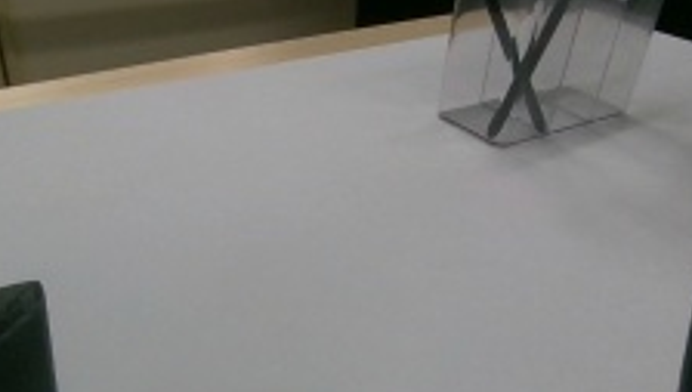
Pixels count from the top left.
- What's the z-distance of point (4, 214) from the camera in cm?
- 30.1 cm
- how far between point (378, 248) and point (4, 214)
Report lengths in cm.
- 17.3 cm
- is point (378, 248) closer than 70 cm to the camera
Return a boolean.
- true
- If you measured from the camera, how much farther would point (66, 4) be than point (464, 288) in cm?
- 115.6 cm
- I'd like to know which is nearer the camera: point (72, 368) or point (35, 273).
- point (72, 368)
